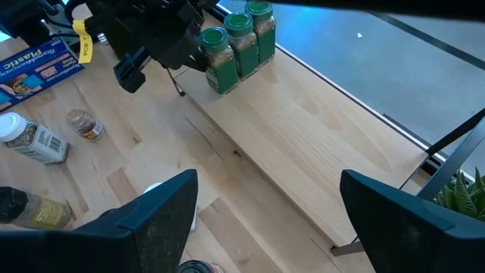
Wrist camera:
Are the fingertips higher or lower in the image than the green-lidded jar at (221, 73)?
lower

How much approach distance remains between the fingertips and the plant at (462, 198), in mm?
151mm

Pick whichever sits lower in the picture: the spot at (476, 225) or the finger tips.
the spot at (476, 225)

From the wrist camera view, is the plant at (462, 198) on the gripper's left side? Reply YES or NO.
NO

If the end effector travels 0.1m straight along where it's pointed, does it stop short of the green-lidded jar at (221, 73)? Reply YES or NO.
YES

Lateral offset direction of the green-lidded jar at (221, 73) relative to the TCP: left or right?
left

